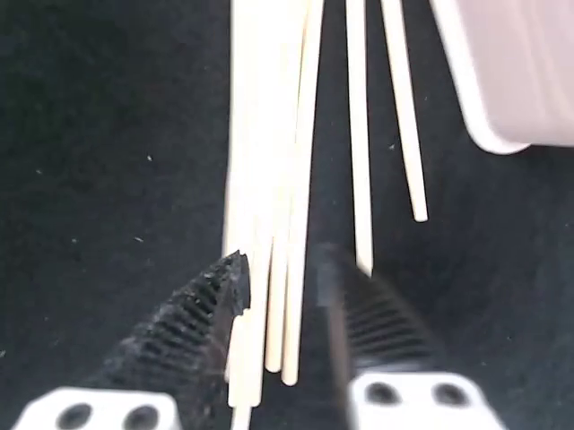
### is the point at (x=387, y=119) more distant from the lens than the point at (x=396, y=344)
Answer yes or no.
Yes.

### Please tell me the depth of the point at (x=501, y=55) as seen from the camera. Use a full sentence.
The distance between the lens and the point at (x=501, y=55) is 13.3 cm.

### What's the depth of the point at (x=362, y=177) in this frame? Use a full sentence.
Seen from the camera, the point at (x=362, y=177) lies at a depth of 14.9 cm.

### Say how much deeper the point at (x=541, y=417) sits than the point at (x=453, y=271). Use a full sentence.
The point at (x=541, y=417) is more remote from the camera than the point at (x=453, y=271) by 2.7 cm.

### What's the camera's distance to the point at (x=142, y=397)? Use a full sentence.
The point at (x=142, y=397) has a depth from the camera of 7.6 cm.

### What's the straight distance from the point at (x=501, y=55) over to the point at (x=396, y=344)? Use a full sentence.
A straight line from the point at (x=501, y=55) to the point at (x=396, y=344) would be 10.1 cm long.

